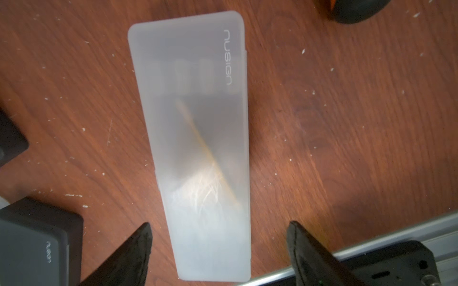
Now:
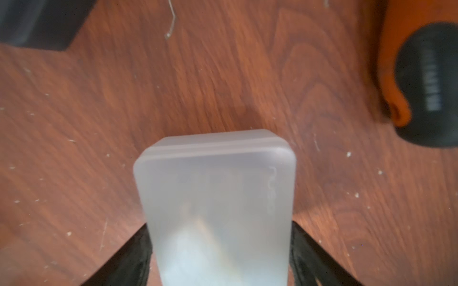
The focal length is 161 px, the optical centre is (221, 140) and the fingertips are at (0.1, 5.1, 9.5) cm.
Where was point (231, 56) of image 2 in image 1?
out of view
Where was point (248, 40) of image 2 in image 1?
out of view
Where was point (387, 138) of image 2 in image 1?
[335, 34]
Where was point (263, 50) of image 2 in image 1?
out of view
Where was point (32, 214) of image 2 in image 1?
[57, 111]
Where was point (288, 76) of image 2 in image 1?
out of view
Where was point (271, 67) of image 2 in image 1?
out of view
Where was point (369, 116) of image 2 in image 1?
[317, 13]
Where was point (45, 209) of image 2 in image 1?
[66, 105]
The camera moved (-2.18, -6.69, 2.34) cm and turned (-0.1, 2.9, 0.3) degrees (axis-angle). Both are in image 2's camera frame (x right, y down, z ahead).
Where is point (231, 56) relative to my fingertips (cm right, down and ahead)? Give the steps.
Same point in image 1: out of view, so can't triangulate
Estimated depth ≈ 7.8 cm
Right of the camera ≈ 0.5 cm
Down from the camera ≈ -3.8 cm
Offset = (right, down, depth) - fingertips = (0.5, -3.8, 7.8) - (0.1, 5.1, 9.5) = (0.4, -8.9, -1.7) cm
Is that point where the fingertips would close? no
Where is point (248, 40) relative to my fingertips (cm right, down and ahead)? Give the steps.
Same point in image 1: out of view, so can't triangulate
Estimated depth ≈ 7.6 cm
Right of the camera ≈ 1.3 cm
Down from the camera ≈ -4.4 cm
Offset = (right, down, depth) - fingertips = (1.3, -4.4, 7.6) - (0.1, 5.1, 9.5) = (1.2, -9.5, -1.9) cm
Is that point where the fingertips would close? no
